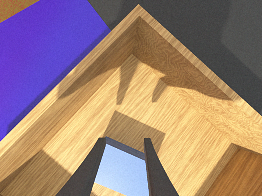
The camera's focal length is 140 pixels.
Measured point to point, pixel <10, 55> and the bin at pixel <135, 107> are 0.169 m apart.
Of the two, pixel <88, 109> and the block at pixel <123, 169>, the one nearest the camera is the block at pixel <123, 169>.
Checking the bin at pixel <135, 107> against pixel <15, 151>, the one with less depth is pixel <15, 151>.
From where the picture was taken, pixel <10, 55> is about 0.176 m away.
